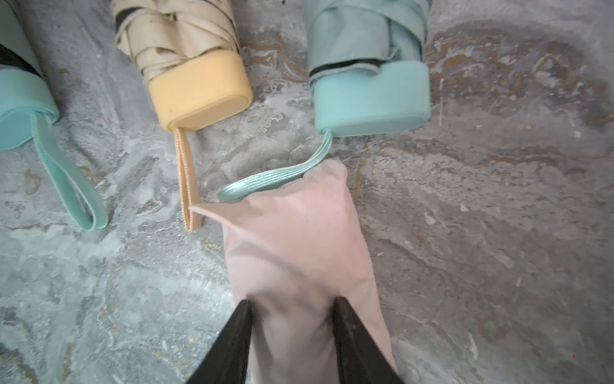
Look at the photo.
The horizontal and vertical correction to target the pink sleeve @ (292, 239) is two millimetres left and twenty-nine millimetres up.
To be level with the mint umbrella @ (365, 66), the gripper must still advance forty-seven millimetres.
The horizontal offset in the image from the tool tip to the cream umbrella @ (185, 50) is fifty-eight millimetres left.
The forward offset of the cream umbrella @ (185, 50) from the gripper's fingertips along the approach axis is sixty-seven millimetres.
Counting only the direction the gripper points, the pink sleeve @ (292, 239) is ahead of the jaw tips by eleven millimetres.
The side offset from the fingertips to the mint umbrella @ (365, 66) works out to thirty millimetres right.
